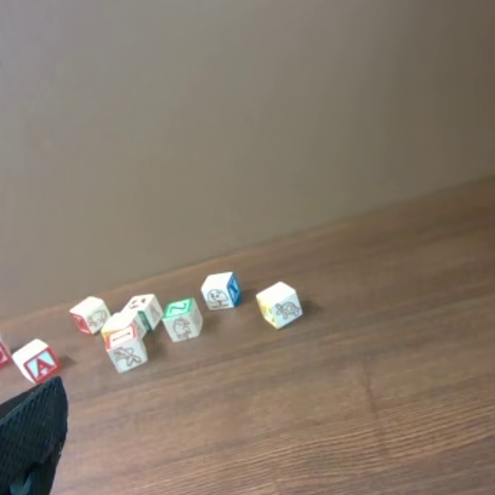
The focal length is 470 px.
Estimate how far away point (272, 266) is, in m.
0.578
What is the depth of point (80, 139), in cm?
56.6
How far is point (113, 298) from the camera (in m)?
0.618
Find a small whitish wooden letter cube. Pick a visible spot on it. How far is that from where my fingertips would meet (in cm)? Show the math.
Where the fingertips would meet: at (289, 406), depth: about 9.5 cm
Small whitish wooden letter cube: at (182, 311), depth: about 47.7 cm
Forward = object depth - fingertip depth = 47.7 - 9.5 = 38.2 cm
Right of the fingertips: about -11.1 cm
Down from the fingertips: about 4.2 cm
Total distance = sqrt(forward^2 + right^2 + down^2) = sqrt(38.2^2 + (-11.1)^2 + 4.2^2) = 40.0 cm
